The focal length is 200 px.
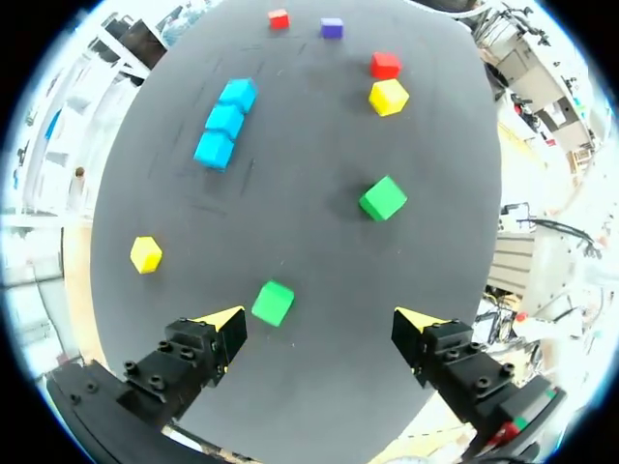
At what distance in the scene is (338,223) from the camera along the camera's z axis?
20.5 cm

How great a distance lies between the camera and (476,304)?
204 mm

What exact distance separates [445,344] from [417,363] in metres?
0.019

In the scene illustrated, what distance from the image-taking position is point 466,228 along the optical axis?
20.4cm

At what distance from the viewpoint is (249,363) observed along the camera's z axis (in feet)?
0.674

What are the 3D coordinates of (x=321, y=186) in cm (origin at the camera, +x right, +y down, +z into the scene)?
(0.3, -5.2, 20.5)

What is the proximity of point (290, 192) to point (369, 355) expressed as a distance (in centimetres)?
20.5

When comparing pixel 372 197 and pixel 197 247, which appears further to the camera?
pixel 197 247

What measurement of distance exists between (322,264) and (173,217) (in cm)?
19.2

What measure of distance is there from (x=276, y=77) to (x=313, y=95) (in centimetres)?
6.4

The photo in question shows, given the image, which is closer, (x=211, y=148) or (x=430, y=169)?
(x=211, y=148)

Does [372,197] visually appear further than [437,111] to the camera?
No

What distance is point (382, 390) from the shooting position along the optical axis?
0.204 metres

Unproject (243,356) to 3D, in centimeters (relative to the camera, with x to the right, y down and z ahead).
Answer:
(-9.2, 14.7, 20.6)

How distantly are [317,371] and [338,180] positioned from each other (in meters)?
0.221

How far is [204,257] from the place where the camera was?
0.206 metres

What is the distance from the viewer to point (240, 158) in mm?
206

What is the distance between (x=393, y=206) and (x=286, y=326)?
0.540 feet

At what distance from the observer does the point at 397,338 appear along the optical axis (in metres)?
0.096

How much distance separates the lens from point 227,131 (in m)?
0.185

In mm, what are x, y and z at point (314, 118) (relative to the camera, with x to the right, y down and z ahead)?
(-4, -135, 205)
